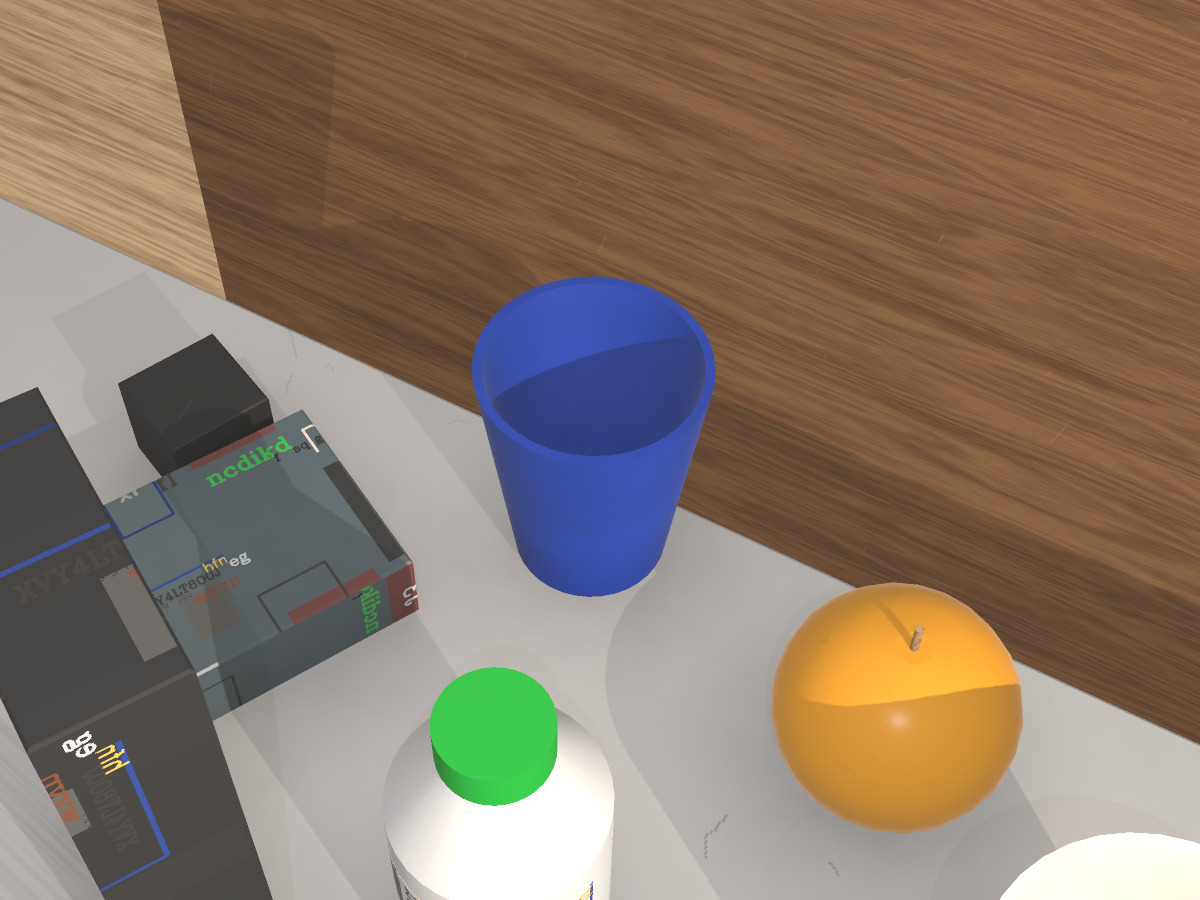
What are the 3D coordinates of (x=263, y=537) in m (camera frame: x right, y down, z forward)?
(-0.108, 0.028, 0.558)

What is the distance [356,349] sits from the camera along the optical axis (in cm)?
111.0

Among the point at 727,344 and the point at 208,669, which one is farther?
the point at 727,344

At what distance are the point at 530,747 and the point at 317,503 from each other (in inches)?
7.36

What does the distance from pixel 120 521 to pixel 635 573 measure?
0.553ft

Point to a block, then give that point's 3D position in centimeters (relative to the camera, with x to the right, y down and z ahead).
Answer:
[193,405], at (-13.6, -1.5, 58.1)

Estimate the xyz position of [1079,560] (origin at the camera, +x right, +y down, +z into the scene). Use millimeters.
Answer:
(249, 57, 900)

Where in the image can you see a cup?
[592, 401]

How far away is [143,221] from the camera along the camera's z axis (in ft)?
5.630

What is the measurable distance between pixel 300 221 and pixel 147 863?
685 millimetres

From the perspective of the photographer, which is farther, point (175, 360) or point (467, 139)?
point (467, 139)

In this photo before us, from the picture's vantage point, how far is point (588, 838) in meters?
0.427

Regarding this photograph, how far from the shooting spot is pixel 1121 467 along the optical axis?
32.85 inches

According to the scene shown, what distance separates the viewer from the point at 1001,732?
49.4 cm

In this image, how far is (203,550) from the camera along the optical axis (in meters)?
0.554

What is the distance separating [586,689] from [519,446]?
0.314 ft

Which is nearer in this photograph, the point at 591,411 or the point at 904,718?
the point at 904,718

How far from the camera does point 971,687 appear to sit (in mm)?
489

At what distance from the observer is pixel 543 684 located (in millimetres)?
561
